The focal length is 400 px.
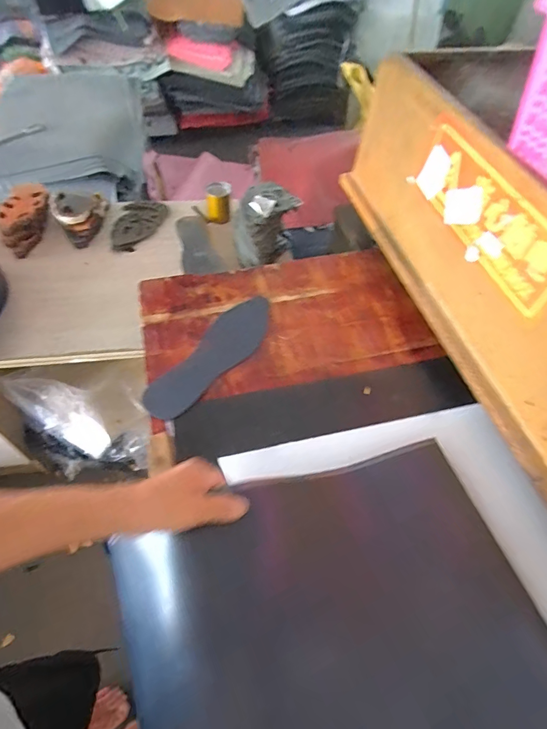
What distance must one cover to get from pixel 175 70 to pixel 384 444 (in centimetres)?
252.7

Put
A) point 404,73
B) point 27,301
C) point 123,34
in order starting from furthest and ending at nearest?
point 123,34, point 27,301, point 404,73

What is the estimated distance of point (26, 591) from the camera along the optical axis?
1241mm

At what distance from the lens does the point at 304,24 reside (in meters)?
2.111

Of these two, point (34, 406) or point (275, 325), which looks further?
point (34, 406)

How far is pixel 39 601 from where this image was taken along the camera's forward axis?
4.064 ft

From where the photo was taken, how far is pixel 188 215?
3.766 ft

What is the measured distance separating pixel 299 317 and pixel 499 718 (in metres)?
0.661

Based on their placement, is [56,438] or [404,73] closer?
[404,73]

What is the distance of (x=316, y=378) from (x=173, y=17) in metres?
2.274

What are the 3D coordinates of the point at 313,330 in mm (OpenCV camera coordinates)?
(79, -68, 778)

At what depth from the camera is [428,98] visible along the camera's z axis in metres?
0.665

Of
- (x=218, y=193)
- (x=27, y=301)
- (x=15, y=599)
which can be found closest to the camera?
(x=27, y=301)

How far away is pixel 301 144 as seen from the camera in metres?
1.912

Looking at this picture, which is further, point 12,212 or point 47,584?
point 47,584

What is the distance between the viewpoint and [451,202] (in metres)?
0.645

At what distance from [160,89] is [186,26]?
35.8 centimetres

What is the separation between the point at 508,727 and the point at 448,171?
2.557 ft

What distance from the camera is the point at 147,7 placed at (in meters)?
1.960

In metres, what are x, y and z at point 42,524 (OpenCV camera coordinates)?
(-0.210, 0.146, 0.362)

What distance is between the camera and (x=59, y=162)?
1.531 m

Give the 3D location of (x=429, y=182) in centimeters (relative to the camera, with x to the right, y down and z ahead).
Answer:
(27.0, -31.6, 68.9)

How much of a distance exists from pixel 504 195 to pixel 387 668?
70.0cm
